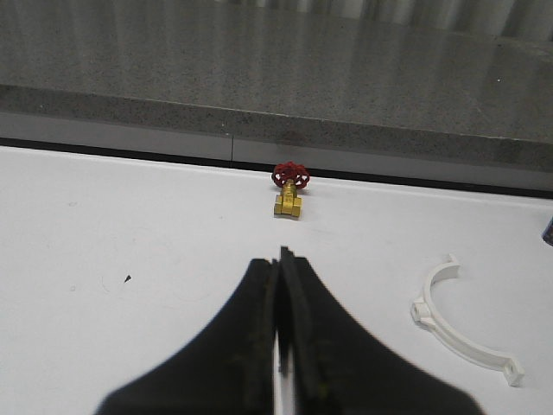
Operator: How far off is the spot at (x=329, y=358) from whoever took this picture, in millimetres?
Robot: 71 mm
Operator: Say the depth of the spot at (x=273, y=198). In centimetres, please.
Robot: 59 cm
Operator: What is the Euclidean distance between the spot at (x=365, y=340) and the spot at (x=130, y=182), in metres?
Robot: 0.55 m
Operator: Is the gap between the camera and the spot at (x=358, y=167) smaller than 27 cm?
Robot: no
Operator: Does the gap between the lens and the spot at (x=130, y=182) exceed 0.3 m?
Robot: yes
